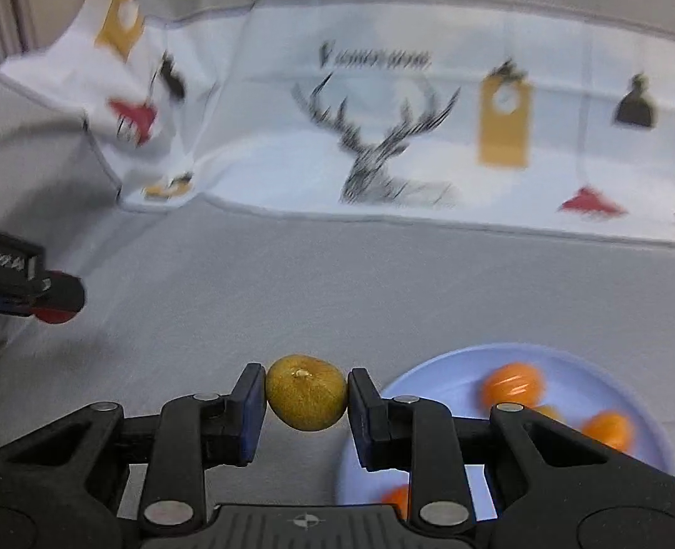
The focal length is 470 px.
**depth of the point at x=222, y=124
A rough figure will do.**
56 cm.

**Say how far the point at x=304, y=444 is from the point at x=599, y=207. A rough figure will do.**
40 cm.

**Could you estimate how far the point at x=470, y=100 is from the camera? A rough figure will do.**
50 cm.

